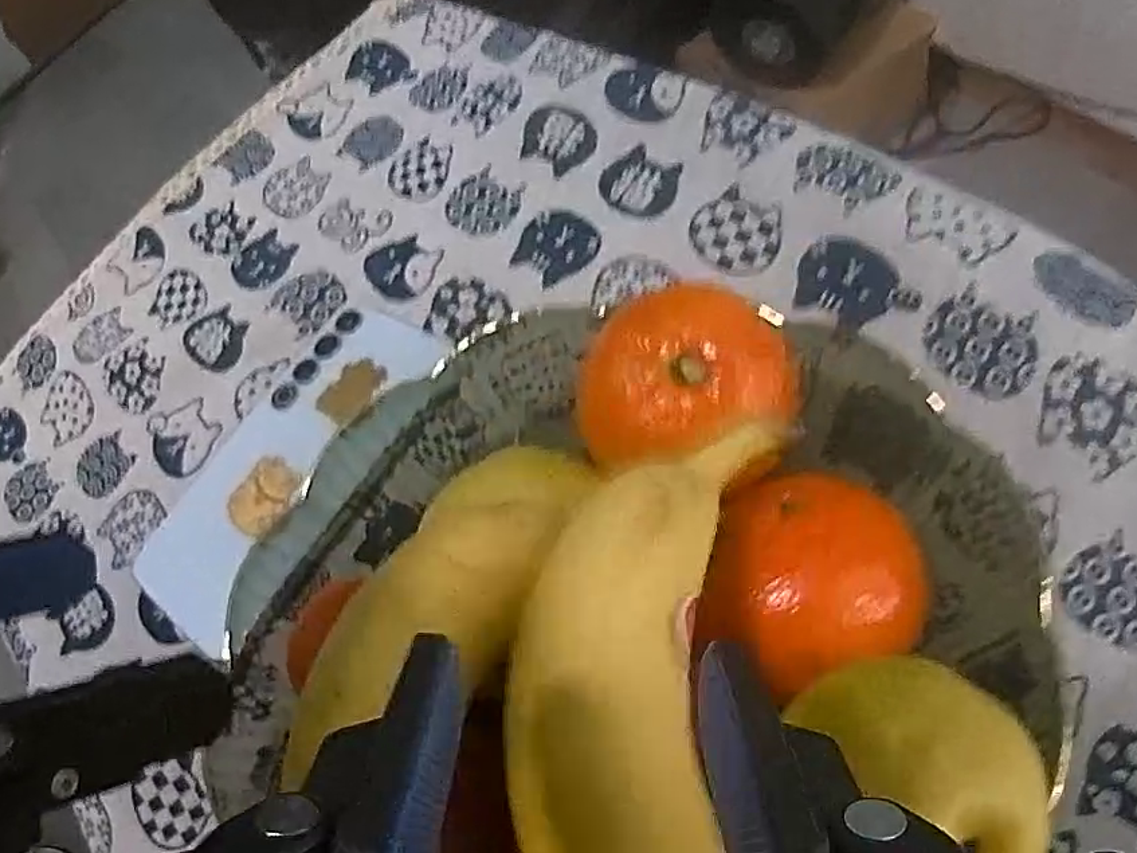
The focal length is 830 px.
Looking at the large orange at x=687, y=360, how wide is it? I need it in millimetres. Just the number.
60
What is the distance between the camera and the large orange at x=687, y=360? I need it in millimetres. Just the number.
214
